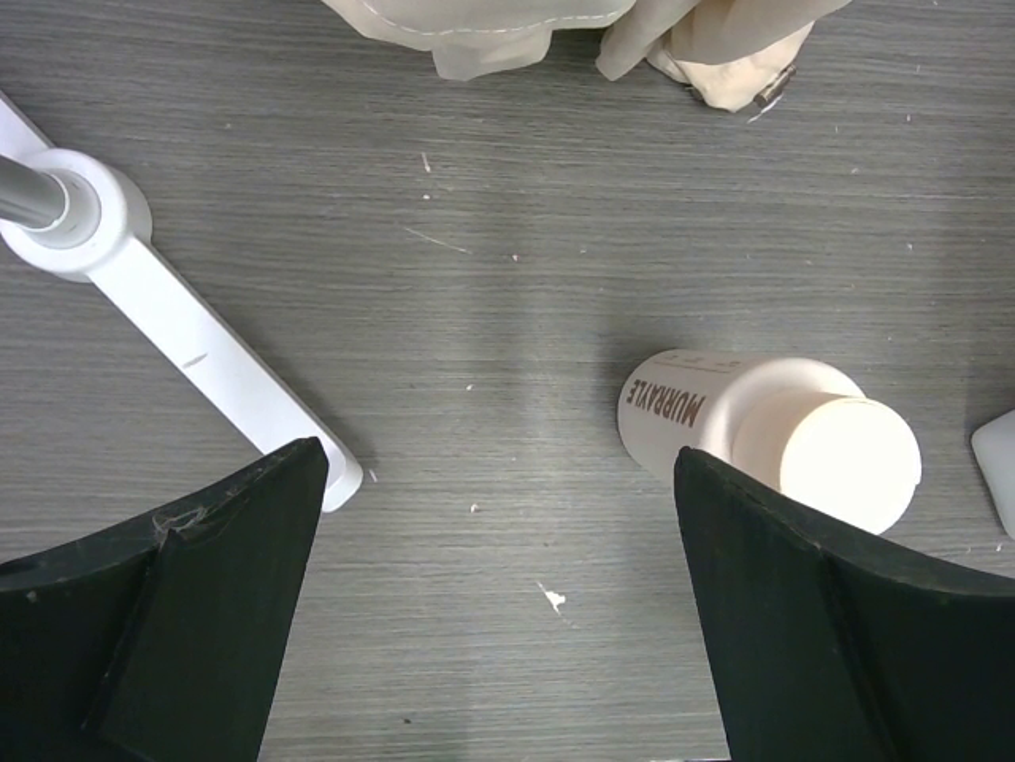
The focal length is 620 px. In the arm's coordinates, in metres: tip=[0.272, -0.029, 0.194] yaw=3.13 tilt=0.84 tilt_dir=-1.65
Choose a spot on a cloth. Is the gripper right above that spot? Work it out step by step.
Cloth: pixel (473, 30)
Spot straight below the gripper: (474, 400)
Error right in the picture ≈ -0.008 m
Error up in the picture ≈ 0.085 m
Picture right, in the arm's axes = (cos(yaw), sin(yaw)) = (cos(3.13), sin(3.13)) = (-1.000, 0.012)
Picture up, in the arm's axes = (-sin(yaw), cos(yaw)) = (-0.012, -1.000)
Move = error right · picture right + error up · picture up = -0.008 · (-1.000, 0.012) + 0.085 · (-0.012, -1.000) = (0.007, -0.085) m
New position = tip + move = (0.272, -0.029) + (0.007, -0.085) = (0.279, -0.114) m
Length of the move = √(0.007² + (-0.085)²) = 0.085 m
Lined up (within 0.02 m)? 0.085 ≥ 0.02, so no
